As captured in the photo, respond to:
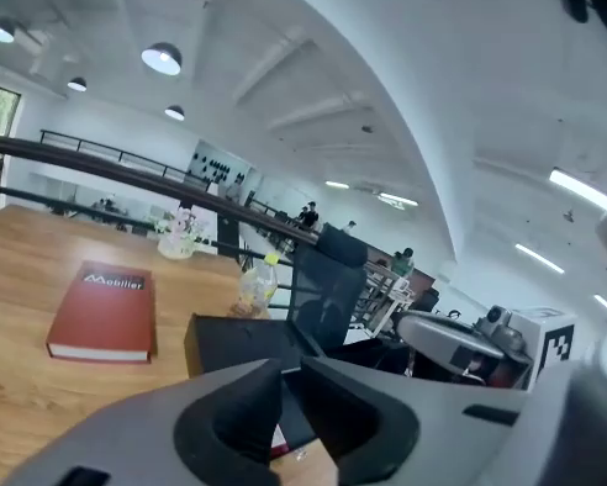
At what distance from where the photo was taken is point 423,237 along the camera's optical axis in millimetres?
4760

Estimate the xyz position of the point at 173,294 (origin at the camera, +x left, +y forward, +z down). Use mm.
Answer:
(337, 403, 128)

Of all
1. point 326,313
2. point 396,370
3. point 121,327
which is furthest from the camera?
point 326,313

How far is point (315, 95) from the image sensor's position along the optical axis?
3275mm

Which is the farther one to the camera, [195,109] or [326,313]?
[195,109]

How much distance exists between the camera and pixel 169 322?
0.32m

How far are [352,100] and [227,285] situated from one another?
368.4cm

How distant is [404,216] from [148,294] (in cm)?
596.6

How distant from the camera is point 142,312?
0.866 ft

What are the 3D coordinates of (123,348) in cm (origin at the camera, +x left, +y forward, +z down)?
(27.5, 18.3, 15.7)

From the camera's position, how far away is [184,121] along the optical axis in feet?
14.12

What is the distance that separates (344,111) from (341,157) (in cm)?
193.4

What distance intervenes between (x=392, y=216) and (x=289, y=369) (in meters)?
5.88

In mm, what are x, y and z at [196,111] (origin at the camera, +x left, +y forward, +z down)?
(2901, 4277, -3825)

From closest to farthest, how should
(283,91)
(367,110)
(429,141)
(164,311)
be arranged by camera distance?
(164,311)
(429,141)
(367,110)
(283,91)

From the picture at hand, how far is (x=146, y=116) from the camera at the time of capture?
369.5cm

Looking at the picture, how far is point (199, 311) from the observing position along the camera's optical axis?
401mm

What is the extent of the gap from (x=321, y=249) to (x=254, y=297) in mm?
609

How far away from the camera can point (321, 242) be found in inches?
37.29

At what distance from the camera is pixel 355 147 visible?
4.36m

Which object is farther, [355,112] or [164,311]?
[355,112]

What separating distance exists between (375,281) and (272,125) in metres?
5.26

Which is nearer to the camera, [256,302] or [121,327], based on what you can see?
[121,327]
